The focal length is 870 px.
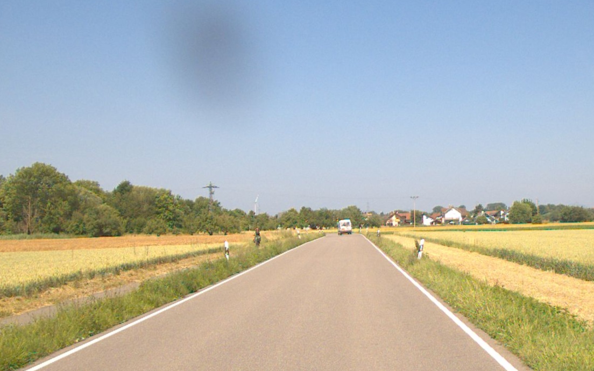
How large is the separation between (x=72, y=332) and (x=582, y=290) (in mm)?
16132

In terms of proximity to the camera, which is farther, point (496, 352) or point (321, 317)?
point (321, 317)

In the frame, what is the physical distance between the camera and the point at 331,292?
64.3 ft

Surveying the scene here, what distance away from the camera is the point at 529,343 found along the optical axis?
33.3 feet

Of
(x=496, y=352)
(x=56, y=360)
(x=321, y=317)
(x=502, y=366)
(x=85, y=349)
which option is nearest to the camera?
(x=502, y=366)

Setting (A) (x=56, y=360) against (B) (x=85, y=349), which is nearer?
(A) (x=56, y=360)

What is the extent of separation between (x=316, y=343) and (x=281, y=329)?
5.07 ft

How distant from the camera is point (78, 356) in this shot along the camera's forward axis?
37.5 feet

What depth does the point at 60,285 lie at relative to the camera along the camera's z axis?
2819 cm

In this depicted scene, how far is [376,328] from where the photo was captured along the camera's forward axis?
13013mm

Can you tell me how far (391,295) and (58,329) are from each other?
27.5ft

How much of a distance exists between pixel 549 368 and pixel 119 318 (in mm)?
8747

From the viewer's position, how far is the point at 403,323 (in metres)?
13.6

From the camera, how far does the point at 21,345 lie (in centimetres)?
1112

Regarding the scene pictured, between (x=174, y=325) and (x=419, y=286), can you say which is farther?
(x=419, y=286)

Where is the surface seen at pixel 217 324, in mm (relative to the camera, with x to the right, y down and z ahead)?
(-1296, 2175, 14306)

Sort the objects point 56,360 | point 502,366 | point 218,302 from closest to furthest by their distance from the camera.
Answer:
point 502,366 < point 56,360 < point 218,302

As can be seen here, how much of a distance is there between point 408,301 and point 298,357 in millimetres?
7757

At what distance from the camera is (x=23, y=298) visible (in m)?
23.9

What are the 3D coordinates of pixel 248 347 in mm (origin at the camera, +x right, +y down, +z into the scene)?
(-623, 1992, 11260)

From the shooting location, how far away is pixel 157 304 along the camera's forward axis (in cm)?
1830

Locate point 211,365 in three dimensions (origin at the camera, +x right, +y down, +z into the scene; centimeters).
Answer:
(-96, 194, 980)

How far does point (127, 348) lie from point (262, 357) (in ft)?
8.11
